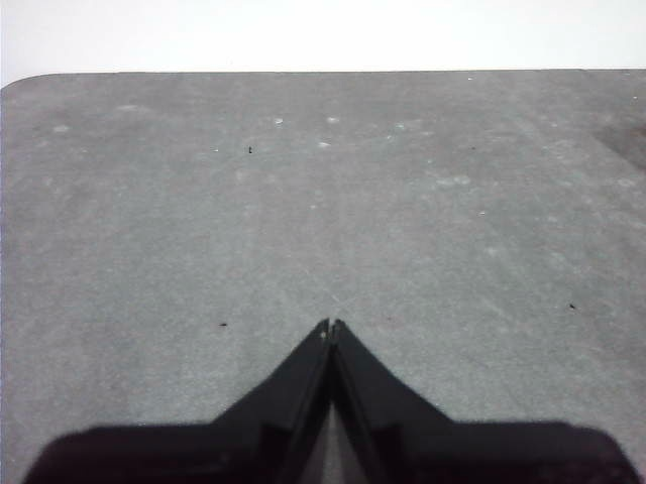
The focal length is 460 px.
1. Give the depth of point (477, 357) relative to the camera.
about 25.7 centimetres
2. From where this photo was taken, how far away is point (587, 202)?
about 39.7 centimetres
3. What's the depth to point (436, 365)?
about 25.2 centimetres
